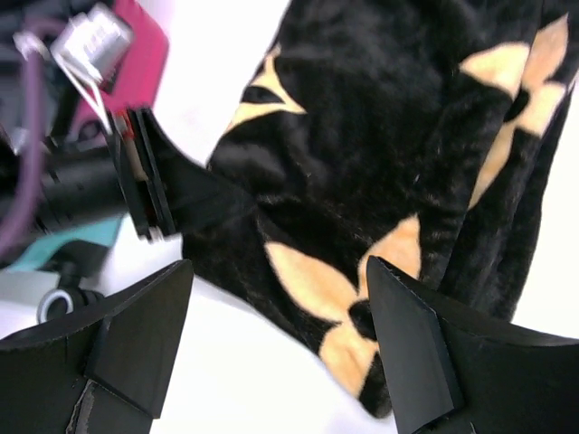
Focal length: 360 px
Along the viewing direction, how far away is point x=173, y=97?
481 mm
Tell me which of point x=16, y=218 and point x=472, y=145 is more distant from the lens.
point x=472, y=145
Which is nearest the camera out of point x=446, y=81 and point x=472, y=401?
point x=472, y=401
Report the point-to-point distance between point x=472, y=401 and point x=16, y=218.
246 mm
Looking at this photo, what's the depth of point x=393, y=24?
316 mm
